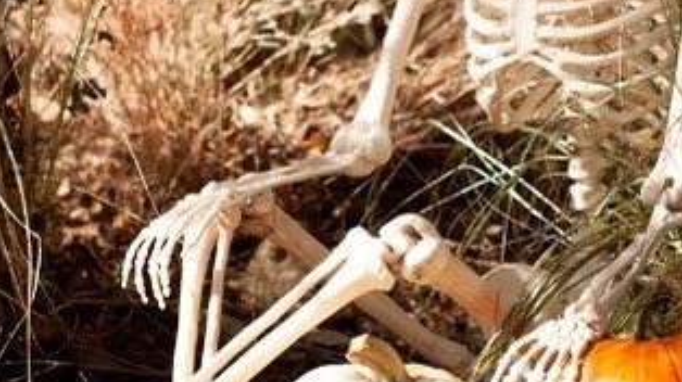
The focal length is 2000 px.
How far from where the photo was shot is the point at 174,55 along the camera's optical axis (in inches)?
185

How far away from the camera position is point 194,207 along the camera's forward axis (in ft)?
11.1

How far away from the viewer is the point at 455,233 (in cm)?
482

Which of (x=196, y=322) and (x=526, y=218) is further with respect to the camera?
(x=526, y=218)

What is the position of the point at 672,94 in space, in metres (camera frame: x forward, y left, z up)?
(3.33, -0.55, 0.16)

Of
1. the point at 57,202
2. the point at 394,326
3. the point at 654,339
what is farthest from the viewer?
the point at 57,202

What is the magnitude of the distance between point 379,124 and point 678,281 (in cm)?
60

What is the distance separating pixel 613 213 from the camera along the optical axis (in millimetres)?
3444

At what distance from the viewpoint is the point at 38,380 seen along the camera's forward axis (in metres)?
4.17

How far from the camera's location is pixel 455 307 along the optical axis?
4.57 m

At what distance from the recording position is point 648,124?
11.5ft

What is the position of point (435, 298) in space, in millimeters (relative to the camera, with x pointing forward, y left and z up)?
(4621, -218, -247)

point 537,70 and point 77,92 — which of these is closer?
point 537,70

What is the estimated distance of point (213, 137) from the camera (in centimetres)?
474

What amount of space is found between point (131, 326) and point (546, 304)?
1398 mm

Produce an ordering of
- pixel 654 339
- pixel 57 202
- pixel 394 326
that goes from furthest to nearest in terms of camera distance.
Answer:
pixel 57 202, pixel 394 326, pixel 654 339

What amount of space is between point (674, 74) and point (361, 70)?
188cm

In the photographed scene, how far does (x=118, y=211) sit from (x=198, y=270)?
1.44m

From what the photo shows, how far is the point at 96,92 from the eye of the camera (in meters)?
4.89

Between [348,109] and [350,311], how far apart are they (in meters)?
0.68

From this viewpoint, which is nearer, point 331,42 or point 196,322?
point 196,322

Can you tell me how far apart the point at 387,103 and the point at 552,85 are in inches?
11.5

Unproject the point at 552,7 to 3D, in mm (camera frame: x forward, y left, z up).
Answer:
(3383, -360, 312)
